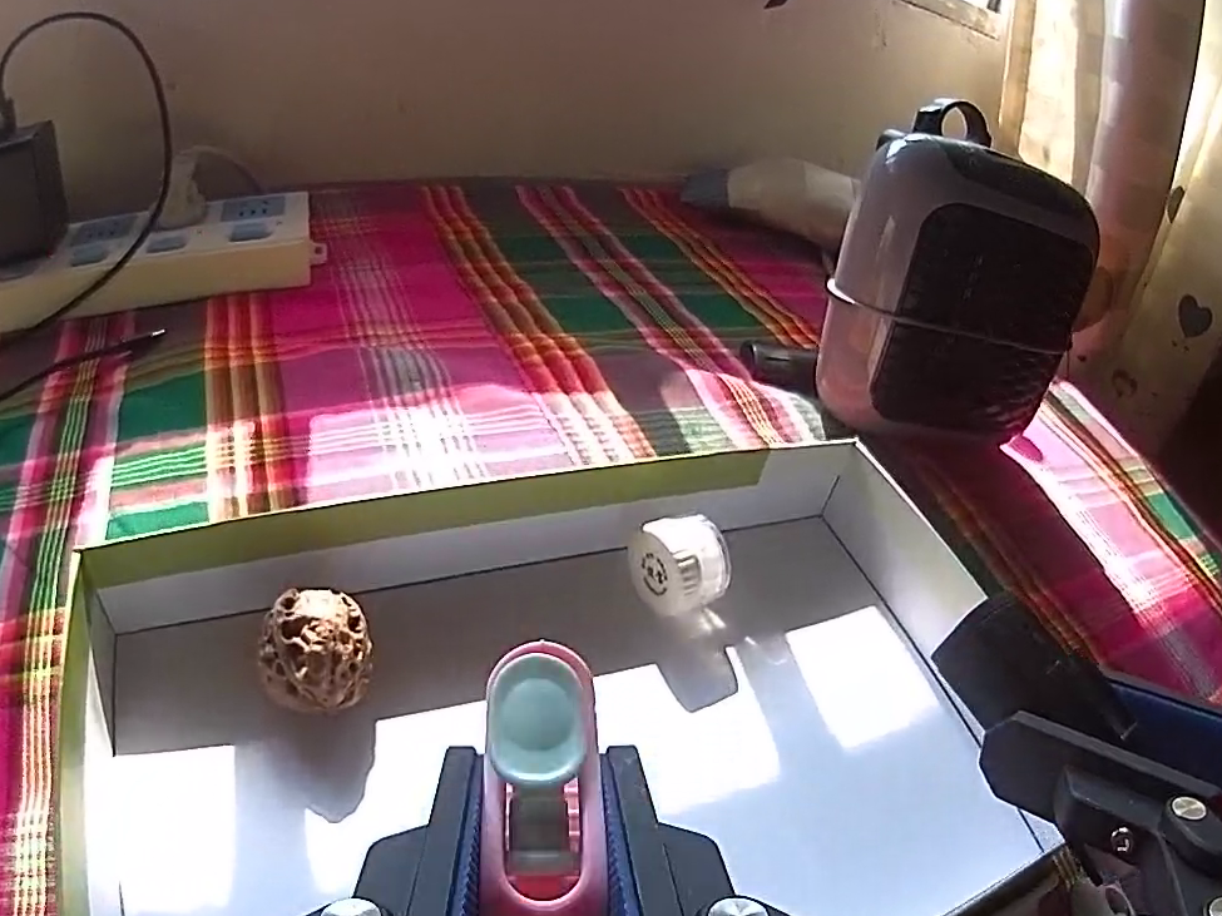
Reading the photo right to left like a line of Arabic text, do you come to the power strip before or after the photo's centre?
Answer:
after
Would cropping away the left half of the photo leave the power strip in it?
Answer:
no
